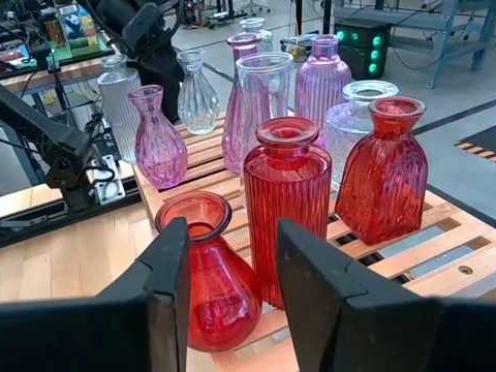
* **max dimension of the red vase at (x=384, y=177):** 11.7 cm
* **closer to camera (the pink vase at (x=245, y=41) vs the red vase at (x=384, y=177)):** the red vase
